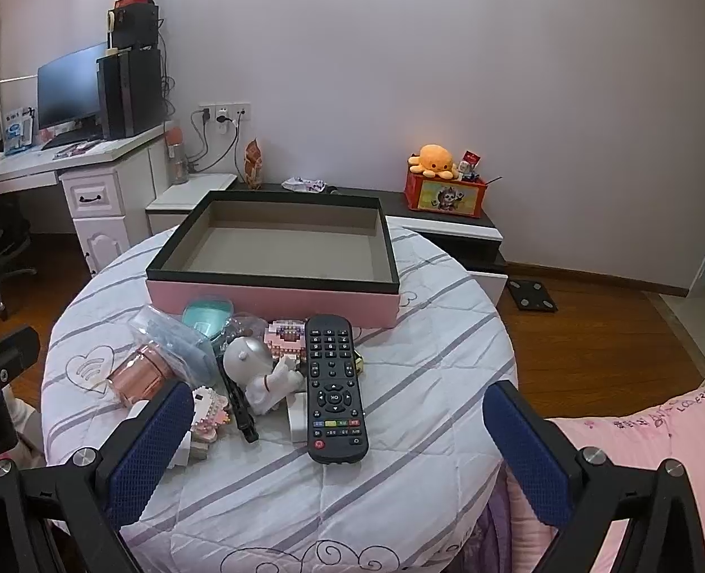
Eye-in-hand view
Guess how far pixel (230, 201) is from the lens. Report lengths in meters. Format: JSON

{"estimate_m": 0.529}

Check the photo: how much farther is pixel (290, 54) than the pink box located at (275, 303), in meters? Format: JSON

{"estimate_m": 0.862}

Compare the quilt located at (399, 468) with pixel (240, 229): which one is closer to the camera? Format: JSON

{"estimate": "quilt located at (399, 468)"}

How much further away from here is pixel (458, 279) than pixel (204, 533), in meters? Format: JSON

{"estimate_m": 0.288}

distance camera pixel (313, 66)
Report lengths in meters. Format: JSON

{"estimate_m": 1.256}

Tell me if pixel (306, 134) is beyond 2 m from the camera. Format: JSON

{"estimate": false}

If you measured straight from pixel (306, 134) to pixel (290, 54) with a ruler, what would you get, in meters? Format: JSON

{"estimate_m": 0.381}

